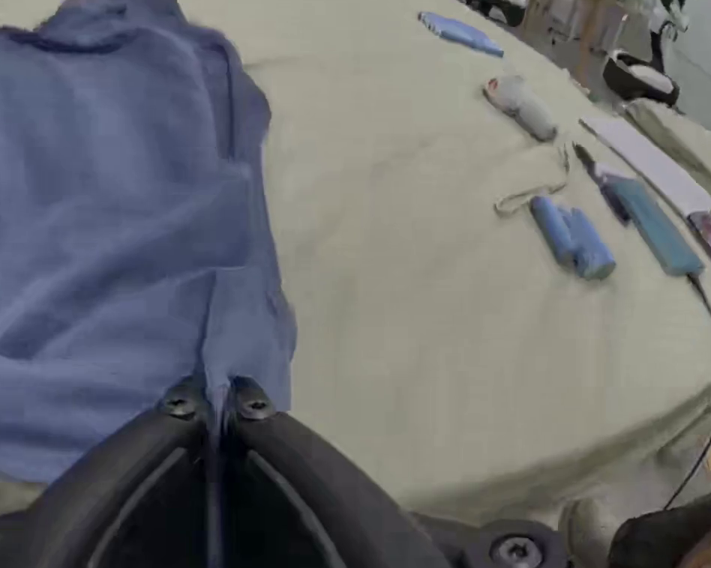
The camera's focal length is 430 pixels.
Could you estimate how much farther point (457, 45) is from the camera than point (436, 307)?
Options: 175.2 cm | 39.3 cm | 82.9 cm | 370.0 cm
39.3 cm
What's farther from the viewpoint: point (202, 53) or point (394, 39)?
Options: point (394, 39) | point (202, 53)
point (394, 39)
Check whether point (258, 74) lies at a greater depth than point (206, 282).
Options: Yes | No
Yes
How far into the scene is point (232, 153), counting from the camera?
Options: 26.0 cm | 7.2 cm | 49.4 cm | 13.7 cm
26.0 cm
What's the length of the vector from point (258, 74) to point (202, 53)?
Options: 11.6 cm | 3.2 cm | 6.1 cm
6.1 cm
